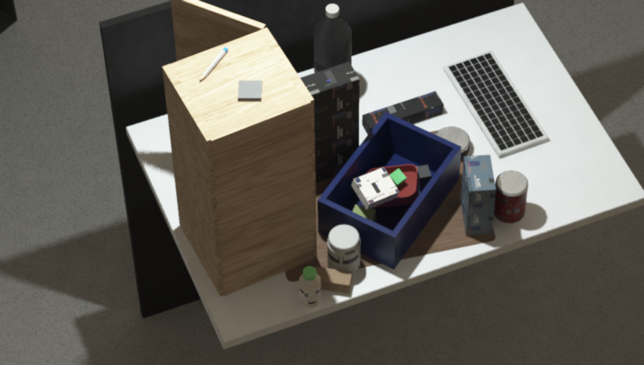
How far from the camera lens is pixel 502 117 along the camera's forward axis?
15.520 feet

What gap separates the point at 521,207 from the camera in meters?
4.522

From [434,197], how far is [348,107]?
283 millimetres

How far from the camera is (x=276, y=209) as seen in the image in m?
4.292

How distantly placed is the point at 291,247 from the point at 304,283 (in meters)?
0.103

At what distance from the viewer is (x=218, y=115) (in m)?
4.053

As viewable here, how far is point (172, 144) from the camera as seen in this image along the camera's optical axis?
431.5 cm

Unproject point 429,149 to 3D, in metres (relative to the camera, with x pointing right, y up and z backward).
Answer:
(0.247, 0.076, -4.596)

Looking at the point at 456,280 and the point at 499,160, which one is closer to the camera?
the point at 499,160

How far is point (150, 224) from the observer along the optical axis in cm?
517.8

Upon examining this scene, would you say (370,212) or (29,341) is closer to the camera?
(370,212)

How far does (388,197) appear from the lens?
4480mm

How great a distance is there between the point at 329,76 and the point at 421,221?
39.4 centimetres

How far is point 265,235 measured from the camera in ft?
14.249

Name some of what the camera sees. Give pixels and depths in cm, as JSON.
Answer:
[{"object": "jar", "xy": [344, 249], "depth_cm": 439.4}, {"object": "tile", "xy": [250, 90], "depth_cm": 408.2}]

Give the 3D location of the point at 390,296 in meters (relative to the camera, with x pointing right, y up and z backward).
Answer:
(0.190, -0.313, -5.522)

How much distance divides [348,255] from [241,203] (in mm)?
322

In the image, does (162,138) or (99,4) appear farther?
(99,4)
